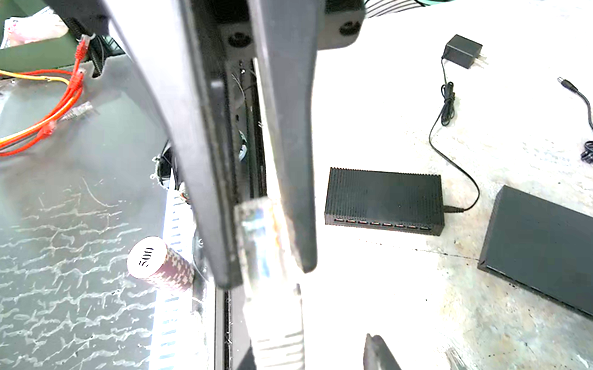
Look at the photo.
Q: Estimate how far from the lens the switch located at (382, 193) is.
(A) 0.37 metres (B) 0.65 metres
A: (A)
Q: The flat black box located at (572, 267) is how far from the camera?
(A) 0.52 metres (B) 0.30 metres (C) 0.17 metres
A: (B)
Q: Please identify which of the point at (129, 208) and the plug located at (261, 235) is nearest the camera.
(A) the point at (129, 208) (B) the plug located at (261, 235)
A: (B)
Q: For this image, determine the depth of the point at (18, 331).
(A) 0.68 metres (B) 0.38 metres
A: (B)
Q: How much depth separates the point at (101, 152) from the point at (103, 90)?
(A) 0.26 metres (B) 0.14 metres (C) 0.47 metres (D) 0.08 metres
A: (D)
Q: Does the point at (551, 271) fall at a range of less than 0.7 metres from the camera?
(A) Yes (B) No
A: (A)
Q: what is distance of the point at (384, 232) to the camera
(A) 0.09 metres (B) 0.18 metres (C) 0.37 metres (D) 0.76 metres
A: (C)
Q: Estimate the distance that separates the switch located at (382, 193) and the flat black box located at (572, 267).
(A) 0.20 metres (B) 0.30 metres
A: (A)
